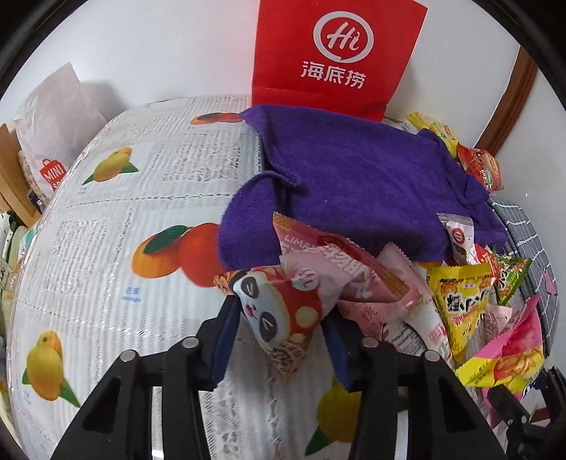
- the spot at pixel (359, 190)/the spot at pixel (290, 377) closer to camera: The spot at pixel (290, 377).
- the spot at pixel (428, 122) depth: 0.309 metres.
- front-most of the spot at pixel (343, 206), the spot at pixel (276, 90): The spot at pixel (343, 206).
- distance between the spot at pixel (290, 377) and the spot at pixel (359, 190): 0.184 metres.
- the spot at pixel (191, 327) depth from viewpoint: 0.124 metres.
- range to the spot at pixel (129, 210): 0.168 metres.
